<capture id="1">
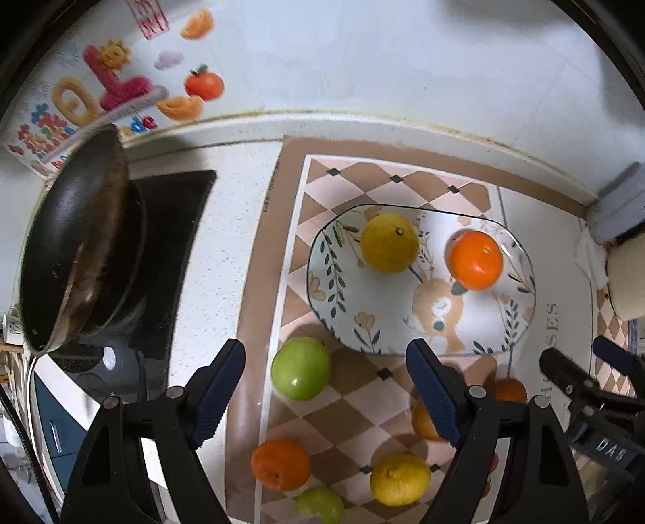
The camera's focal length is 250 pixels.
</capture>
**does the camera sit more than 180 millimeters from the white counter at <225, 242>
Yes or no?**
yes

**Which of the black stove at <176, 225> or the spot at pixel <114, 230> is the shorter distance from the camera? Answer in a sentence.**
From the camera's viewpoint, the closer of the black stove at <176, 225> and the spot at pixel <114, 230> is the spot at pixel <114, 230>.

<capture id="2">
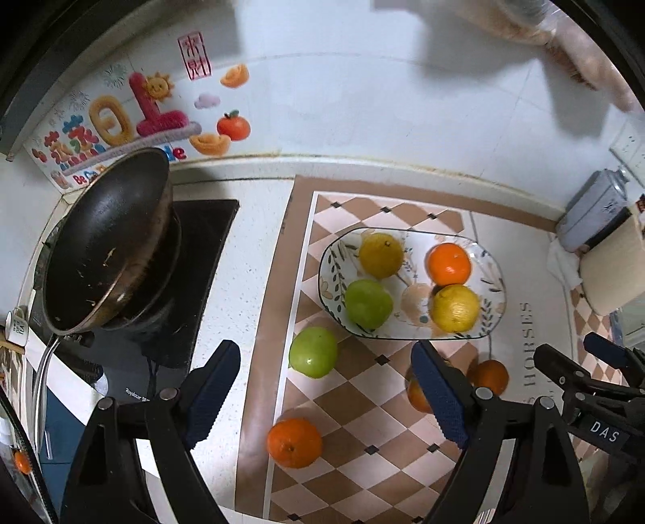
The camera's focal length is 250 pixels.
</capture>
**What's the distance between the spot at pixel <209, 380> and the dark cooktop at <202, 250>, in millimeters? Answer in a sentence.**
The dark cooktop at <202, 250> lies at a distance from the spot at pixel <209, 380> of about 342 millimeters.

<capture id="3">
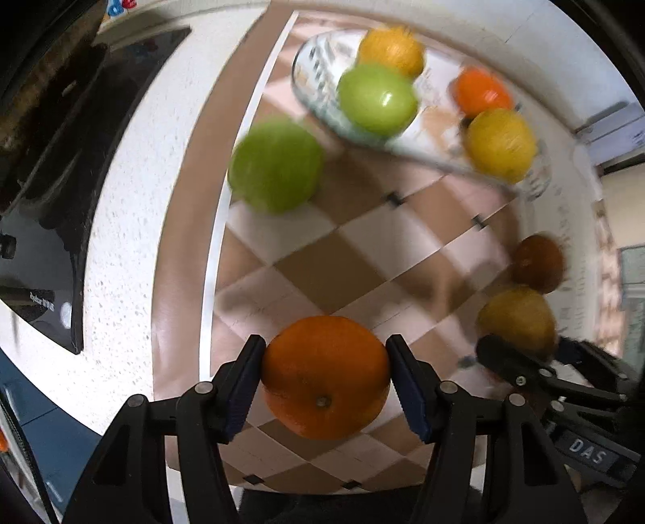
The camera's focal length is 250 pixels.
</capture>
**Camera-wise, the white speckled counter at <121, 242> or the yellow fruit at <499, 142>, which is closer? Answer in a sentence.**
Comparing the white speckled counter at <121, 242> with the yellow fruit at <499, 142>, the nearer to the camera is the yellow fruit.

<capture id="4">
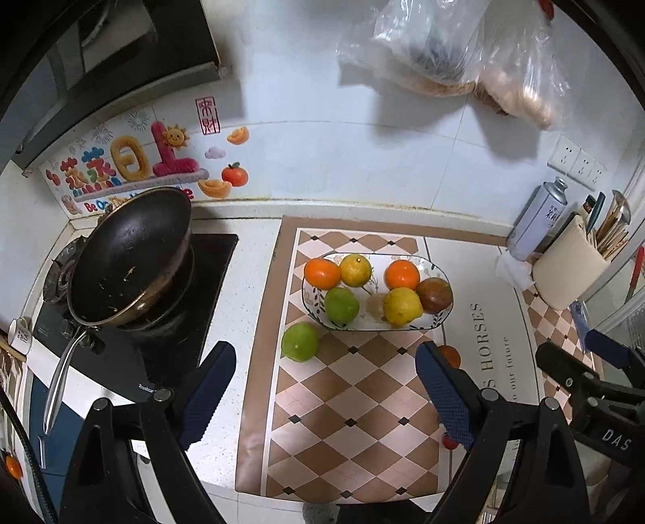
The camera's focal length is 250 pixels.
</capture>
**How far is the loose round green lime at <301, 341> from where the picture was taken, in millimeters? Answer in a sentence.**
The depth of the loose round green lime at <301, 341> is 351 millimeters.

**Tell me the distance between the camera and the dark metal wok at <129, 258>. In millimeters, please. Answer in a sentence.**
Looking through the camera, the dark metal wok at <129, 258> is about 415 millimeters away.

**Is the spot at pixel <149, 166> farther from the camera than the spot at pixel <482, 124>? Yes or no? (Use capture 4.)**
yes

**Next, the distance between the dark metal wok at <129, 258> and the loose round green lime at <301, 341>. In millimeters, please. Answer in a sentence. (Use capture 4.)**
Going straight from the dark metal wok at <129, 258> to the loose round green lime at <301, 341> covers 415 millimeters.

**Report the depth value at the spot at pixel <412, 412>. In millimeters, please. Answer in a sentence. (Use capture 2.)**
The photo places the spot at pixel <412, 412> at a depth of 265 millimeters.

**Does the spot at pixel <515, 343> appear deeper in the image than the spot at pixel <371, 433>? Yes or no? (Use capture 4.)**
yes

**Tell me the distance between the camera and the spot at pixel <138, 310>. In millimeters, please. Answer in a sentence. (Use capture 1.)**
As far as I can tell, the spot at pixel <138, 310> is 270 millimeters from the camera.

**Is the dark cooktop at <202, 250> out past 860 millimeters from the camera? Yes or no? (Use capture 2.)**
no

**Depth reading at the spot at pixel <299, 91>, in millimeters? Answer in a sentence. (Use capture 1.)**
In camera coordinates, the spot at pixel <299, 91> has a depth of 255 millimeters.

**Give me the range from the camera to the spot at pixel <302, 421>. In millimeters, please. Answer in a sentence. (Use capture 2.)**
The spot at pixel <302, 421> is at a depth of 243 millimeters.

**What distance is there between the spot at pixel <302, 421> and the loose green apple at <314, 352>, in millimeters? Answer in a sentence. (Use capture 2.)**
The distance separating the spot at pixel <302, 421> and the loose green apple at <314, 352> is roughly 84 millimeters.

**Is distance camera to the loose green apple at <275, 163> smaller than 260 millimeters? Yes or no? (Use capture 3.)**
yes

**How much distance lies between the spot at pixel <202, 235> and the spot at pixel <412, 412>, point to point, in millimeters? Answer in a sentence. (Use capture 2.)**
Between the spot at pixel <202, 235> and the spot at pixel <412, 412>, the distance is 420 millimeters.

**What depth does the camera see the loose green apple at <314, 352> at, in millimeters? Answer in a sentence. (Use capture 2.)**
The loose green apple at <314, 352> has a depth from the camera of 258 millimeters.

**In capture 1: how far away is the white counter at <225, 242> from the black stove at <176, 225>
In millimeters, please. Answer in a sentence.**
The 3D distance between the black stove at <176, 225> and the white counter at <225, 242> comes to 88 millimeters.

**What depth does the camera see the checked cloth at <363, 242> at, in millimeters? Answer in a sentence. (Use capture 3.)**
The distance between the lens and the checked cloth at <363, 242> is 173 millimeters.

